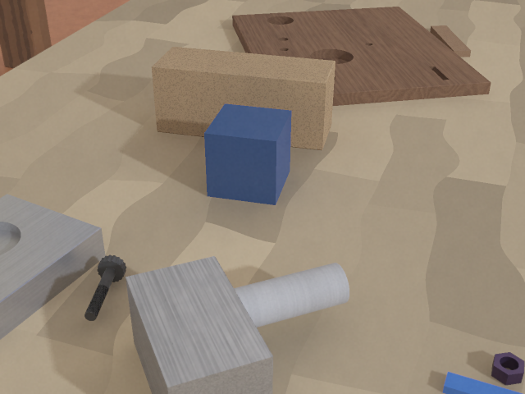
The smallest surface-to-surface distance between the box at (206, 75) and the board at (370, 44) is 1.6cm.
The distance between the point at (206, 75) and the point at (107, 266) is 17.7cm.
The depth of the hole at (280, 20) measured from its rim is 0.8cm.
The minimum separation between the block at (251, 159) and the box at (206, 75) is 3.4cm.
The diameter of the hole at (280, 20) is 2.8cm.
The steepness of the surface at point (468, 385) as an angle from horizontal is 0°.
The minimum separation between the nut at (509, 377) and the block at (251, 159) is 16.6cm.
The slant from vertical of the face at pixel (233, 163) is 0°.
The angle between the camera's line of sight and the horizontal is 32°.
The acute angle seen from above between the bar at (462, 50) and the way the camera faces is 5°.
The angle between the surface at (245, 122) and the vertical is 90°.
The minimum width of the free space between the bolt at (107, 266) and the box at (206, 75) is 16.7cm.
